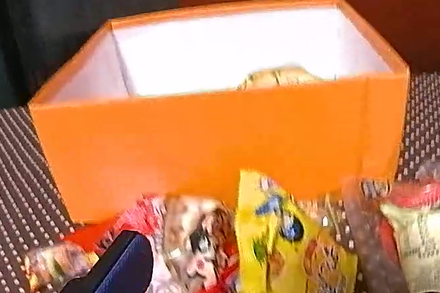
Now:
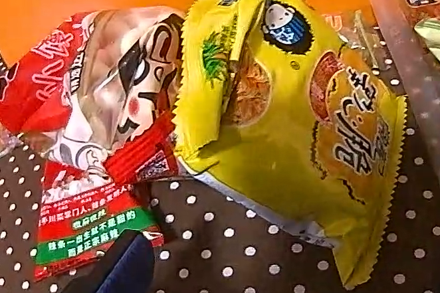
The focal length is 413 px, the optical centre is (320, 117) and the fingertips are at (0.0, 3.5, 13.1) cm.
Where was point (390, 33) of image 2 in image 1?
[350, 211]
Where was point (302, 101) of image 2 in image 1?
[300, 268]
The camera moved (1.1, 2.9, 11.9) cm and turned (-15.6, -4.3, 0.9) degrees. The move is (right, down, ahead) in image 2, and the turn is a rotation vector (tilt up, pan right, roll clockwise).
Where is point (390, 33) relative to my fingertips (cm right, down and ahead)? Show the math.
Match in image 1: (350, 211)
Lens distortion: too large to triangulate
Depth ≈ 19.1 cm
Right of the camera = (x - centre x) * depth / focal length = (390 - 320) * 19.1 / 413 = 3.2 cm
Down from the camera = (y - centre y) * depth / focal length = (33 - 117) * 19.1 / 413 = -3.9 cm
Offset = (right, down, depth) - fingertips = (3.2, -3.9, 19.1) - (0.0, 3.5, 13.1) = (3.2, -7.4, 6.0) cm
Between the fingers? no
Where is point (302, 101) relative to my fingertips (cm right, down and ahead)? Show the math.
Match in image 1: (300, 268)
Lens distortion: too large to triangulate
Depth ≈ 11.1 cm
Right of the camera = (x - centre x) * depth / focal length = (302 - 320) * 11.1 / 413 = -0.5 cm
Down from the camera = (y - centre y) * depth / focal length = (101 - 117) * 11.1 / 413 = -0.4 cm
Offset = (right, down, depth) - fingertips = (-0.5, -0.4, 11.1) - (0.0, 3.5, 13.1) = (-0.5, -3.9, -2.0) cm
Between the fingers? no
